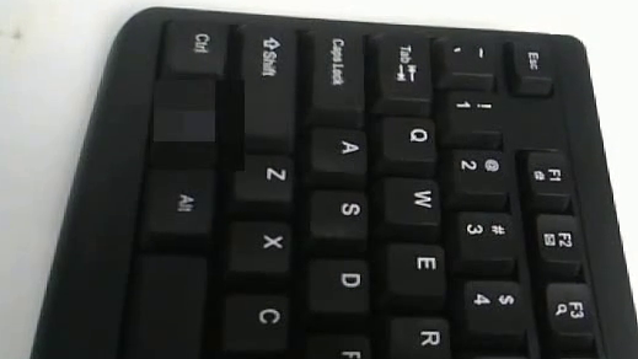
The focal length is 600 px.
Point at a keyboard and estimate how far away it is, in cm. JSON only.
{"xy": [305, 194], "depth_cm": 15.6}
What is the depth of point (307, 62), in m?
0.171
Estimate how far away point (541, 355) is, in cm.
14.7
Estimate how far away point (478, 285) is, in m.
0.149
